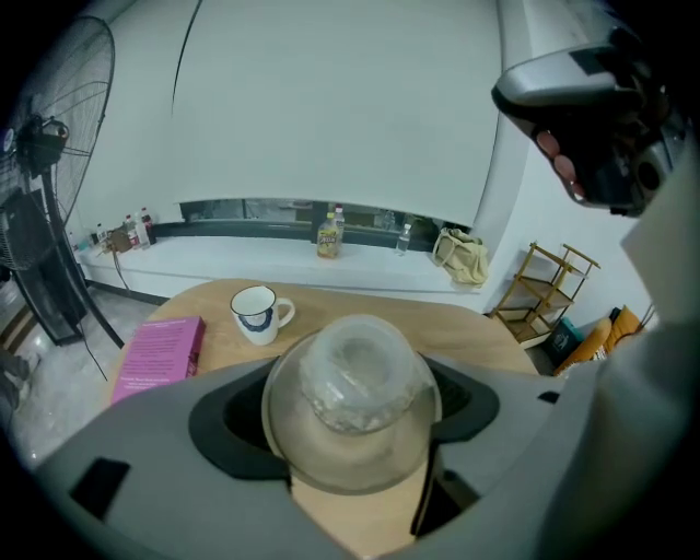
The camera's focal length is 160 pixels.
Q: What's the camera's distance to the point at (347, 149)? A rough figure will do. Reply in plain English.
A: Along the camera's viewing axis, the point at (347, 149) is 0.62 meters out.
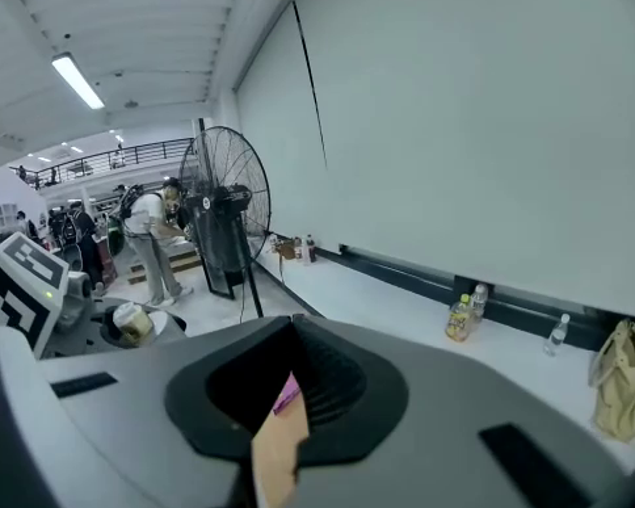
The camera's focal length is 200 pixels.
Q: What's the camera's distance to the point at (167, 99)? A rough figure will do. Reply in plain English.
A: Along the camera's viewing axis, the point at (167, 99) is 2.08 meters out.
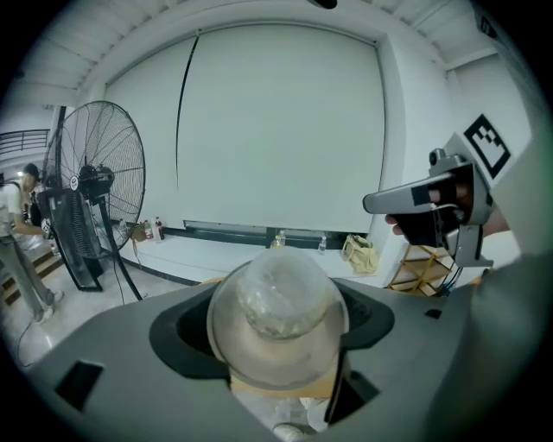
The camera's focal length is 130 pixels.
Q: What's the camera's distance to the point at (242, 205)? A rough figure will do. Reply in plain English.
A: Along the camera's viewing axis, the point at (242, 205) is 1.01 meters out.
